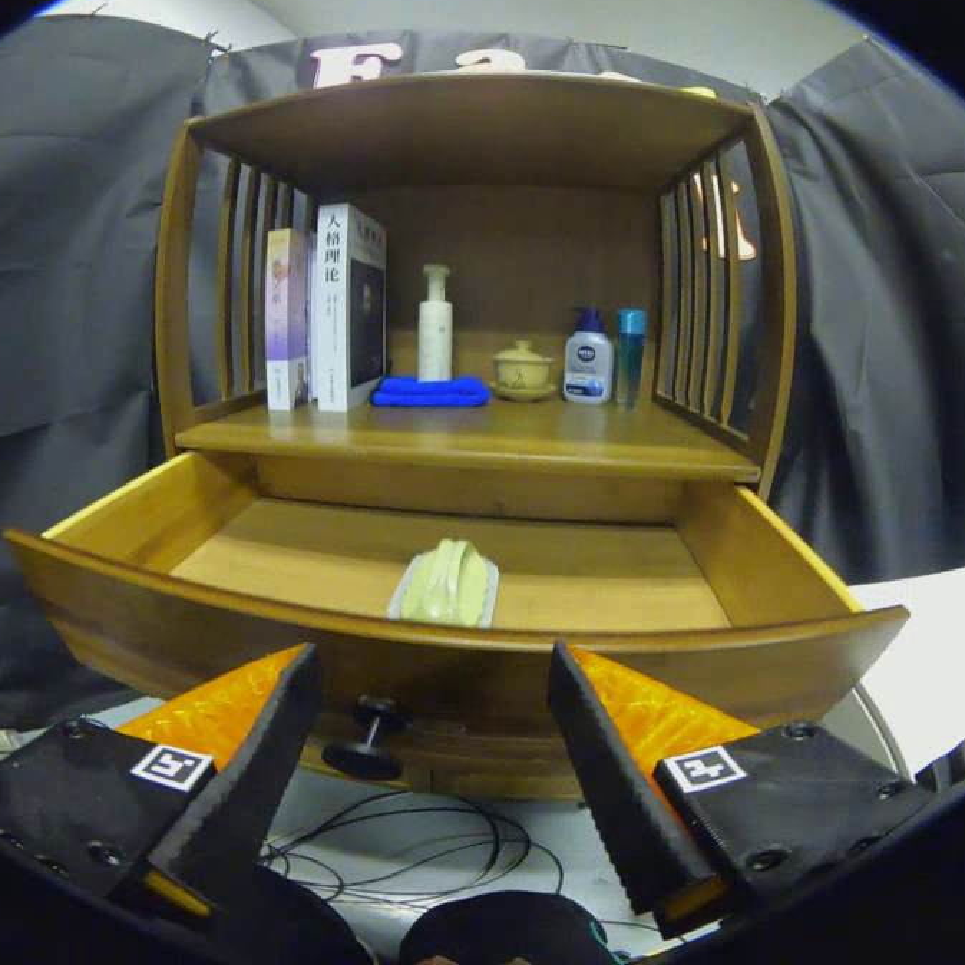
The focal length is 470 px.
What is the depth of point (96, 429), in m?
0.744
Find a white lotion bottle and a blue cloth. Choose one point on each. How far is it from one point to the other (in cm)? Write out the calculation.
White lotion bottle: at (439, 310), depth ≈ 55.9 cm
Blue cloth: at (400, 389), depth ≈ 53.2 cm
Gap across the image ≈ 13.0 cm
Depth gap = 55.9 − 53.2 = 2.7 cm
Total distance = √(gap across the image² + depth gap²) = √(13.0² + 2.7²) = 13.3 cm
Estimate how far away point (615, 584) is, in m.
0.370
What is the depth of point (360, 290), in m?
0.504
